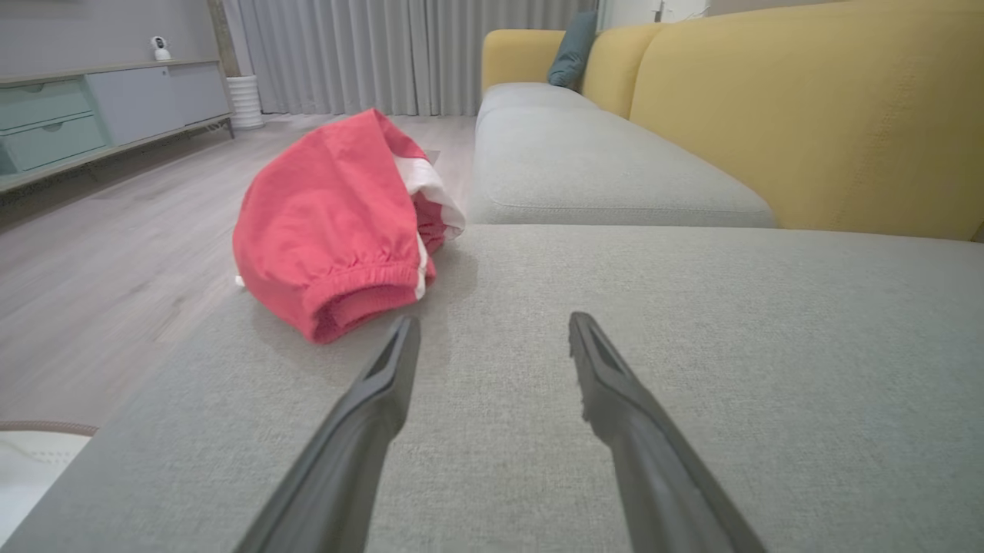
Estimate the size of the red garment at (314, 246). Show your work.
Physical size ≈ 17.2 cm
Edges: (248, 289), (435, 171)
Apparent size = √((435 − 248)² + (289 − 171)²) = 221 px
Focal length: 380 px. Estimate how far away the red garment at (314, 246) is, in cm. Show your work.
Distance = focal length × physical size / apparent size = 380 × 17.2 / 221 = 29.6 cm
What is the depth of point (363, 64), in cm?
334.0
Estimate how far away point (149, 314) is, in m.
0.922
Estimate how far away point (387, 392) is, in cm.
8.1
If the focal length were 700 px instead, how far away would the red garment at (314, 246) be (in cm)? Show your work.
Distance = focal length × physical size / apparent size = 700 × 17.2 / 221 = 54.5 cm
